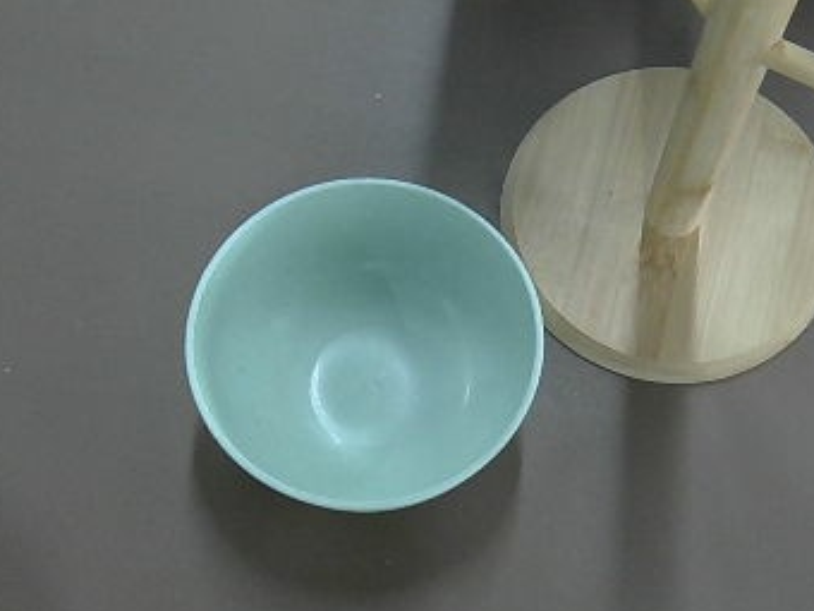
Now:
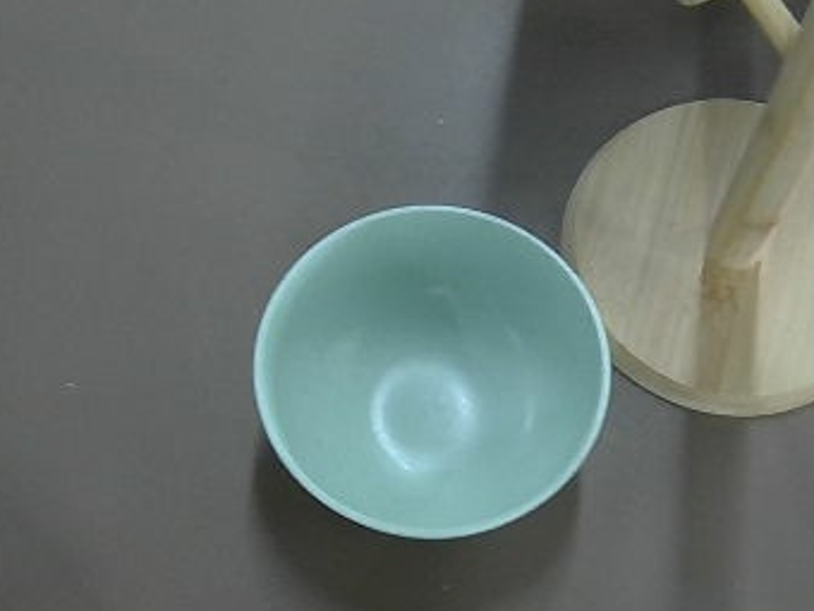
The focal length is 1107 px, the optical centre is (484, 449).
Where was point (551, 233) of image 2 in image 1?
[491, 206]
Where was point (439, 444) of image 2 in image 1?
[378, 418]
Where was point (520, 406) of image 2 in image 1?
[459, 378]
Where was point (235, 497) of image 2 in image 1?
[175, 476]
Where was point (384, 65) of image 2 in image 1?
[319, 41]
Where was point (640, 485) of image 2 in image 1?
[582, 454]
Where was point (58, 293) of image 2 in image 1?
out of view
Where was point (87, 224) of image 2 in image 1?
[21, 206]
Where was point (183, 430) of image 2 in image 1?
[121, 410]
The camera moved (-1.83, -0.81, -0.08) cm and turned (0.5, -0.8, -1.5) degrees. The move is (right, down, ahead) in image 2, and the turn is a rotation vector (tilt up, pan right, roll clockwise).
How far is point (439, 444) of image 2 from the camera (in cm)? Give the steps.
In image 1: (378, 418)
Lens distortion: small
With the camera's turn undone = (378, 418) rotated by (-0.5, 0.8, 1.5) degrees = (394, 425)
Parallax in x = 394 - 439 = -45 px
Pixels from centre = 394 - 484 = -90 px
Depth = (focal length × move right - pixels from centre × move ahead) / parallax = (1107 × (-1.83) - (-90) × (-0.08)) / (-45) = (-2025.81 - 7.2) / (-45) = -2033.01 / (-45) = 45.2 cm
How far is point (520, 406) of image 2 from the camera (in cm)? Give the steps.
In image 1: (459, 378)
Lens distortion: small
With the camera's turn undone = (459, 378) rotated by (-0.5, 0.8, 1.5) degrees = (476, 387)
Parallax in x = 476 - 520 = -44 px
Pixels from centre = 476 - 484 = -8 px
Depth = (focal length × move right - pixels from centre × move ahead) / parallax = (1107 × (-1.83) - (-8) × (-0.08)) / (-44) = (-2025.81 - 0.64) / (-44) = -2026.45 / (-44) = 46.1 cm
